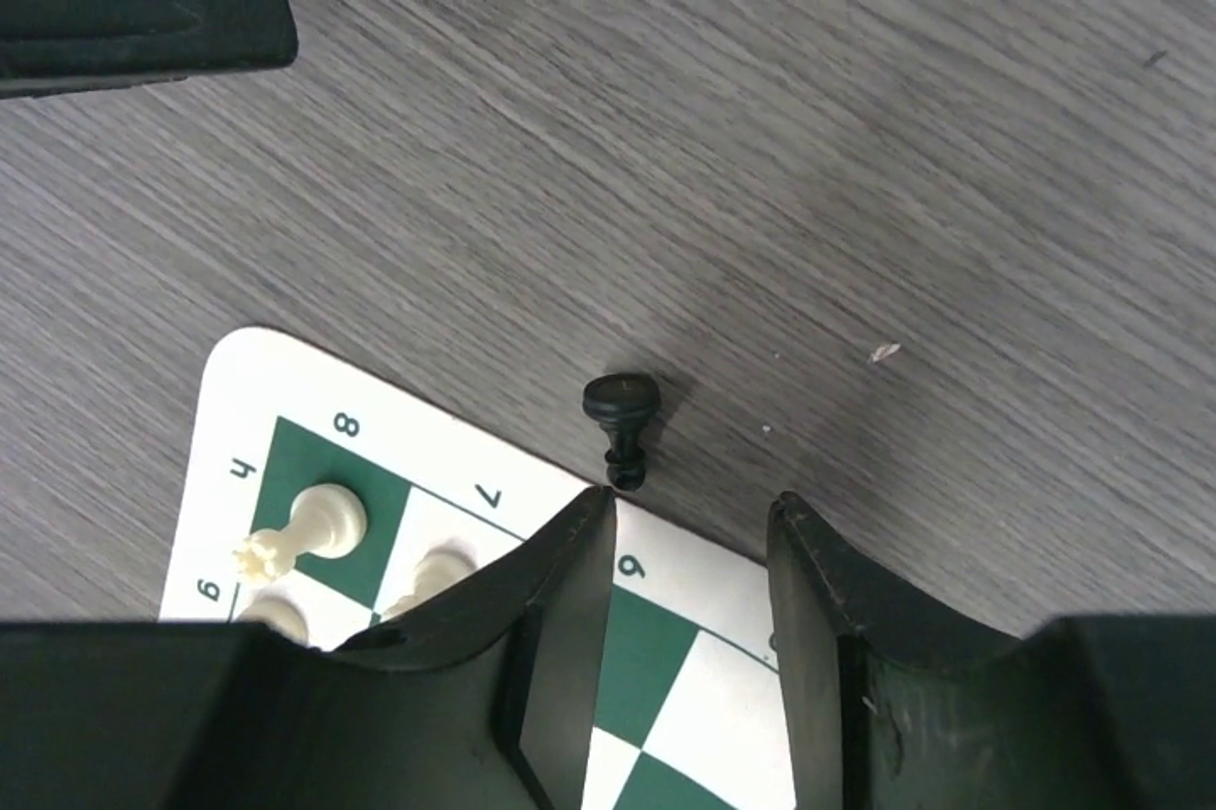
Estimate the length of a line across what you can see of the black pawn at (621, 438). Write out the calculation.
Real size ≈ 2.5 cm
Edge pixels: (621, 373), (621, 490)
Apparent size = 490 − 373 = 117 px
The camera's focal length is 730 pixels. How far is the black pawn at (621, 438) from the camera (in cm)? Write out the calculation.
Depth = focal length × real size ÷ apparent size = 730 × 2.5 ÷ 117 = 15.6 cm
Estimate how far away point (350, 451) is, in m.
0.170
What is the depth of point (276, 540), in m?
0.153
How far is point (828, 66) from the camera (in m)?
0.134
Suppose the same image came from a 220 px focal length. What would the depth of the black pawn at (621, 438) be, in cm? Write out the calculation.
Depth = focal length × real size ÷ apparent size = 220 × 2.5 ÷ 117 = 4.7 cm
